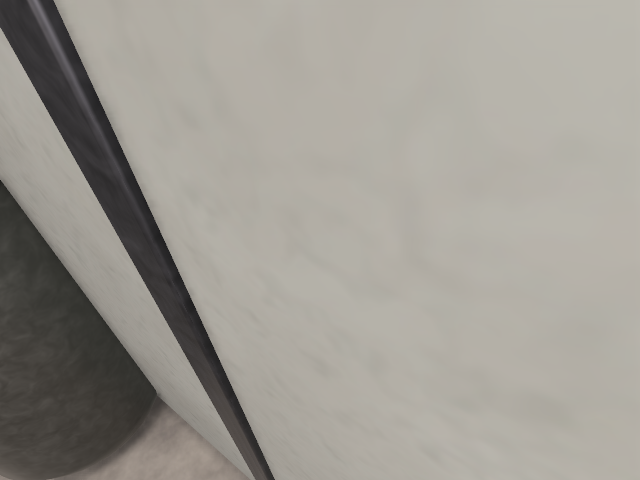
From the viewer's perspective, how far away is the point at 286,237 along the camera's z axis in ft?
1.150

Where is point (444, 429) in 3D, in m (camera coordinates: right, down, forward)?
(0.125, 0.190, 0.381)

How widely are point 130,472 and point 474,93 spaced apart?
2.150m

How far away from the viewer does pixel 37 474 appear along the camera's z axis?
1.565 meters

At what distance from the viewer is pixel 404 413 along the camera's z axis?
0.414 meters

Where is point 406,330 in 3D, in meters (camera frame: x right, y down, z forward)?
(0.073, 0.077, 0.322)

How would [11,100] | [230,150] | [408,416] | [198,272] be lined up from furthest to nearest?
[11,100] → [198,272] → [408,416] → [230,150]

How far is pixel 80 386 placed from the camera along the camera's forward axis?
4.744ft

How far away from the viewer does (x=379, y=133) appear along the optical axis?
0.734 ft

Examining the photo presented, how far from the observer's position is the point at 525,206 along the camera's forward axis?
19.6cm

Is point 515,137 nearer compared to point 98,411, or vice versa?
point 515,137

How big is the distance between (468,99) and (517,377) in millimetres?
203

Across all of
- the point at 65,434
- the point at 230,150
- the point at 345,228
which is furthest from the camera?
the point at 65,434

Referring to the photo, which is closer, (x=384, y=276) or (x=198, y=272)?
(x=384, y=276)

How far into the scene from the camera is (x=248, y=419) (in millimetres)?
936

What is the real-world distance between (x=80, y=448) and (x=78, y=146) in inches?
63.79

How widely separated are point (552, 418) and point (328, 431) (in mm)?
408

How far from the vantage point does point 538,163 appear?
0.591 ft

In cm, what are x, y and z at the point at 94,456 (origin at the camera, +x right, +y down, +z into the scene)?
(-97.7, 93.8, 164.5)

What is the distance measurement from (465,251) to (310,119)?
0.130 m

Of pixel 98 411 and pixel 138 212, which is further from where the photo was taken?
pixel 98 411

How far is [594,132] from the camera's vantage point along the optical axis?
0.160m

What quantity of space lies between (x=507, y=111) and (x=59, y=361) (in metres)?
1.616
